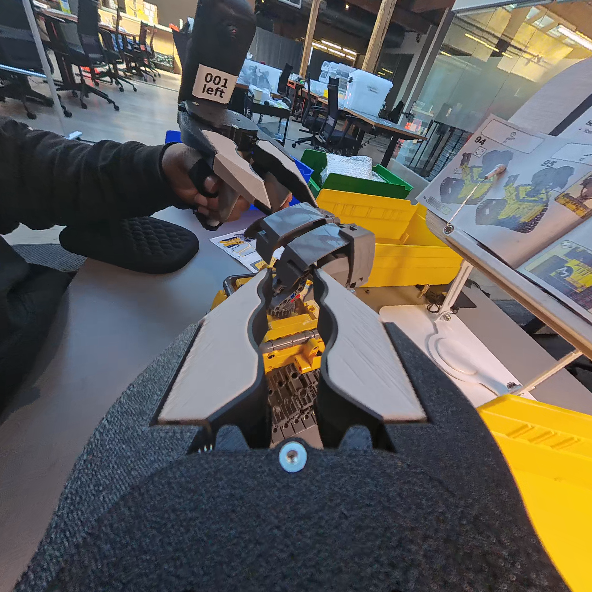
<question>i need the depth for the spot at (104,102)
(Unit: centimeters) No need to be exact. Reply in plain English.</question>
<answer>The range from the camera to the spot at (104,102) is 358 cm.</answer>
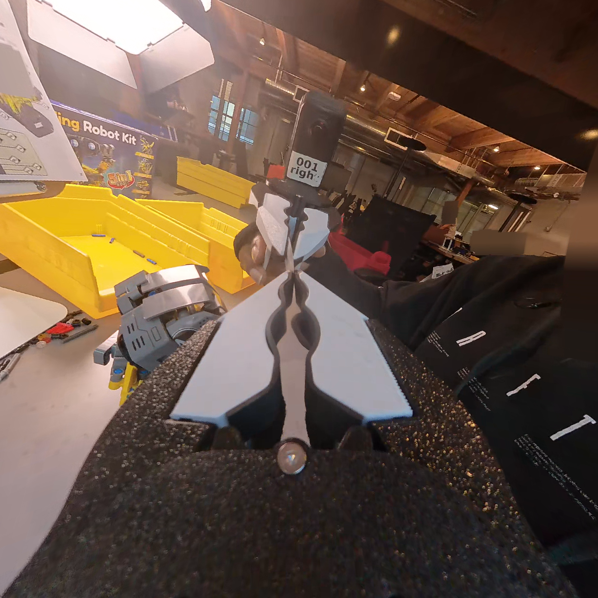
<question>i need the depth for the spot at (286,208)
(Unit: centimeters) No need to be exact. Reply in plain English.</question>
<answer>The range from the camera to the spot at (286,208) is 22 cm.</answer>
